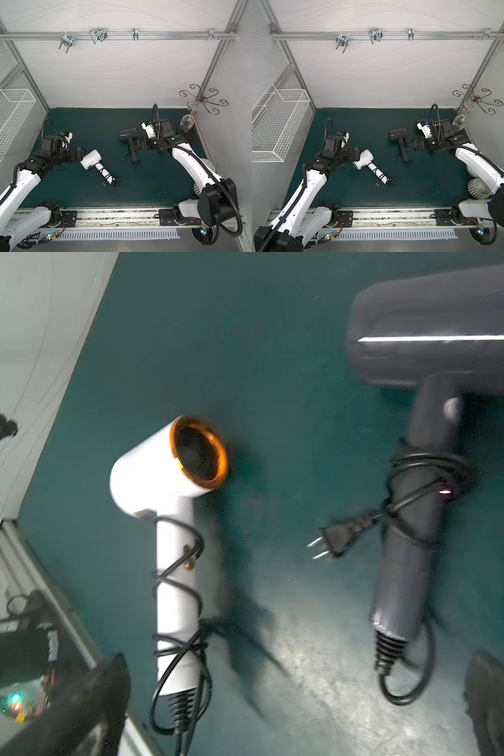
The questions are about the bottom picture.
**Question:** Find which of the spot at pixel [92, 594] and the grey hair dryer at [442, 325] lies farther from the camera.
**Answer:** The spot at pixel [92, 594] sits farther back.

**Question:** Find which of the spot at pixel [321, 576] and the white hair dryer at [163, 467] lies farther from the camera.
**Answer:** The white hair dryer at [163, 467] sits farther back.

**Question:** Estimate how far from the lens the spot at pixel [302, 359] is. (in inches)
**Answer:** 14 inches, roughly.

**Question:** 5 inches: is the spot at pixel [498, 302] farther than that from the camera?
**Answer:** yep

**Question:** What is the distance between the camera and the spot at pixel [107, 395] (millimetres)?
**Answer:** It's roughly 583 millimetres from the lens.

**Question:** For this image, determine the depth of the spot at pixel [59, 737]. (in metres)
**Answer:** Roughly 0.08 metres from the viewpoint.

